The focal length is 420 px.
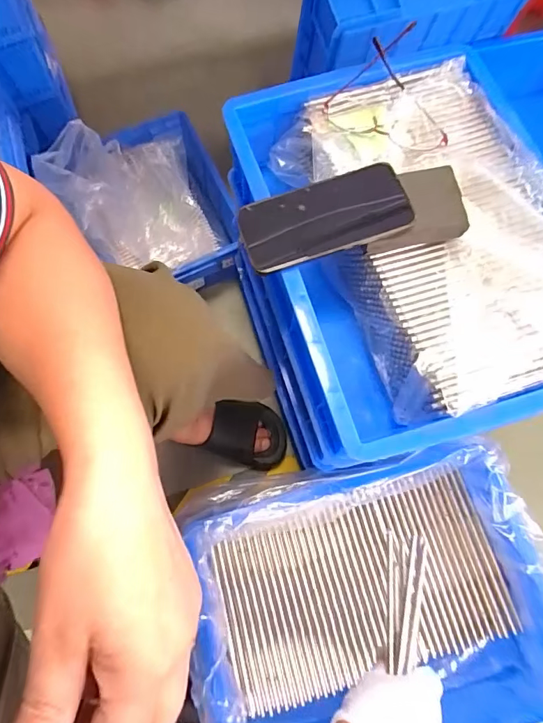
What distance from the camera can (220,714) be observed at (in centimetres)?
46.8

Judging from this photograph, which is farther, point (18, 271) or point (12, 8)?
point (12, 8)

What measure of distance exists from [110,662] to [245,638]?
44.8cm

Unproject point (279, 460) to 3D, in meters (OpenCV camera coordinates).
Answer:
(0.012, 0.162, 0.712)

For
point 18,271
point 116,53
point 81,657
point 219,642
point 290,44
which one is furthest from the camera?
point 116,53

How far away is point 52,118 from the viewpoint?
718mm

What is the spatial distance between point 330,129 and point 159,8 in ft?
3.526

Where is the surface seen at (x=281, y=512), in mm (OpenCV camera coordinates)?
(11, 184, 528)

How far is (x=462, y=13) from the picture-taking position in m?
0.578

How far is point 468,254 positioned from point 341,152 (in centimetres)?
17.4

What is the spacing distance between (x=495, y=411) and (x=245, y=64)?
1071 millimetres

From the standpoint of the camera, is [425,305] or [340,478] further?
[340,478]

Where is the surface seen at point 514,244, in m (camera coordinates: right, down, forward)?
(0.245, -0.122, 0.432)

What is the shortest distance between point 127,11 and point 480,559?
60.93 inches

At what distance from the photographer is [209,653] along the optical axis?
48.8 cm

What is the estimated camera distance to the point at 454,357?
0.393 m

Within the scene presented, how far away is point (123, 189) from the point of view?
0.720 meters

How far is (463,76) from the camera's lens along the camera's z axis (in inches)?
18.32

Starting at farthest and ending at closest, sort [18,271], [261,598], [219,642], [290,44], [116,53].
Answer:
1. [116,53]
2. [290,44]
3. [261,598]
4. [219,642]
5. [18,271]

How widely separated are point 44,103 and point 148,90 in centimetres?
55.4

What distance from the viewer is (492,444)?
22.01 inches

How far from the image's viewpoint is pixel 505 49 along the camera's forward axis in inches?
25.48

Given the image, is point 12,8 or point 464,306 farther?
point 12,8
